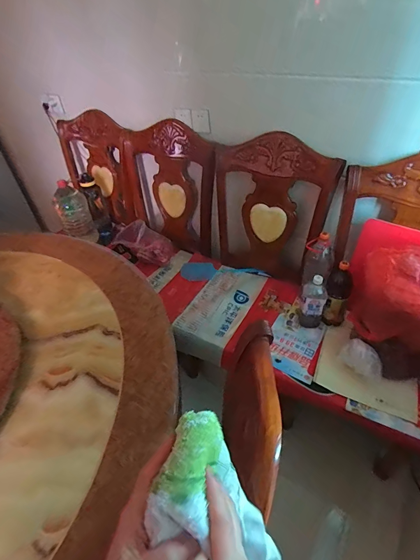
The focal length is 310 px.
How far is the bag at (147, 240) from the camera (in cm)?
151.5
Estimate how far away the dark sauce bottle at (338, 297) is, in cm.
113.0
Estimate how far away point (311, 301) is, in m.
1.101
